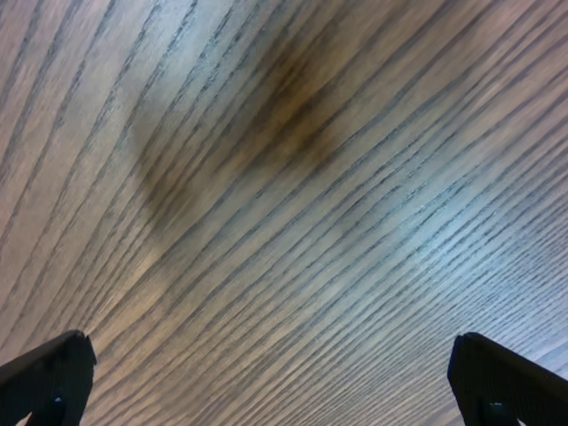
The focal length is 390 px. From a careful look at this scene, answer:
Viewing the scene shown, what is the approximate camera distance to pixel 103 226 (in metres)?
0.152

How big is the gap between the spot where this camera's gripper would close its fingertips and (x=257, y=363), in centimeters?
9.7

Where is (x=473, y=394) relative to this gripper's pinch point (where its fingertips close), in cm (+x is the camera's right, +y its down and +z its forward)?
(4.6, 0.6, -0.9)

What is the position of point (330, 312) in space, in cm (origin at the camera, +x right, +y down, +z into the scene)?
(2.0, 4.4, 17.0)

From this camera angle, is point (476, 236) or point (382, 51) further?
point (476, 236)

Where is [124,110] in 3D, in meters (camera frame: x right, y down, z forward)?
(-0.056, -0.036, 0.132)

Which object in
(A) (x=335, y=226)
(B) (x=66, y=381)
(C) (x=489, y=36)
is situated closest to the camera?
(B) (x=66, y=381)

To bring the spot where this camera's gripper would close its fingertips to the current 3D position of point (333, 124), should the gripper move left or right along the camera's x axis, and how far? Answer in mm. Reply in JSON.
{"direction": "right", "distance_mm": 20}

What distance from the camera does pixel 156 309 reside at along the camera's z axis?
17.0 centimetres

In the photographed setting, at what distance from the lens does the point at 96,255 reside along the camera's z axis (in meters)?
0.158

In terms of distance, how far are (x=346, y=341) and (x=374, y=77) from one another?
115mm

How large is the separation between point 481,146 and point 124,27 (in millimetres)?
127

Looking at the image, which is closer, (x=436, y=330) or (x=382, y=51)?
(x=382, y=51)

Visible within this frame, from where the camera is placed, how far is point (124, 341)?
179 mm

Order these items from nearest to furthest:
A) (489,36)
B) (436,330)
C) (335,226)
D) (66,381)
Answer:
(66,381)
(489,36)
(335,226)
(436,330)

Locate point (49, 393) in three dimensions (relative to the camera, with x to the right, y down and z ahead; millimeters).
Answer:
(-48, 37, 76)

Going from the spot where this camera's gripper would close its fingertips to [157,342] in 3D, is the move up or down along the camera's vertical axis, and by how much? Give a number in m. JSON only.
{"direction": "down", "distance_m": 0.027}

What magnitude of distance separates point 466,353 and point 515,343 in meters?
0.111

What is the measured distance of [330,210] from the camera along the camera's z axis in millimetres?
148

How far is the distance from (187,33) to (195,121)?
0.028m

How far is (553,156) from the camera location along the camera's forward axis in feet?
0.456

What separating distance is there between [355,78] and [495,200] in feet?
0.233

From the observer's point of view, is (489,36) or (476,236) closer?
(489,36)

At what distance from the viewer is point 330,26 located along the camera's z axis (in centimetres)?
12.1

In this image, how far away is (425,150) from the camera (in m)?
0.138

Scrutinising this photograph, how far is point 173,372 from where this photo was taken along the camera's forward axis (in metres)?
0.187

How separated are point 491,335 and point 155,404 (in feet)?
0.551
